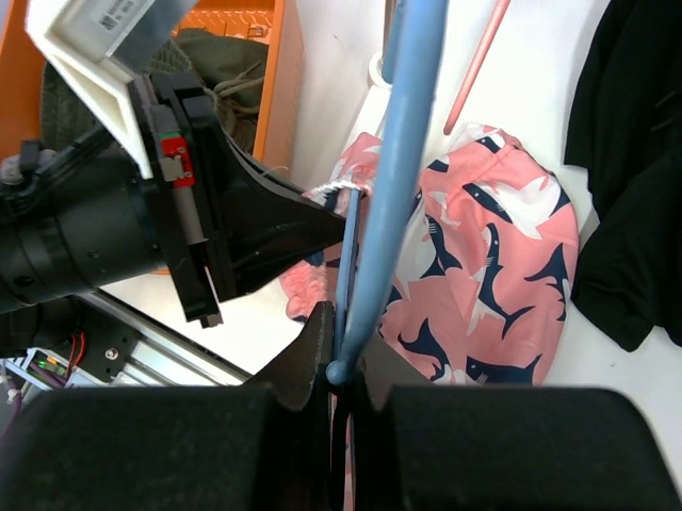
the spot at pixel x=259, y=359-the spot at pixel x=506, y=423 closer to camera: spot at pixel x=506, y=423
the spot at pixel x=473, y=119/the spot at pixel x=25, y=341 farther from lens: spot at pixel x=473, y=119
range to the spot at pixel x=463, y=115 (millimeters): 508
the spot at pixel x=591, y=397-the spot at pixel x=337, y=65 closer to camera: spot at pixel x=591, y=397
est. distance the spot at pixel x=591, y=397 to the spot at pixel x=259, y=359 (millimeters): 477
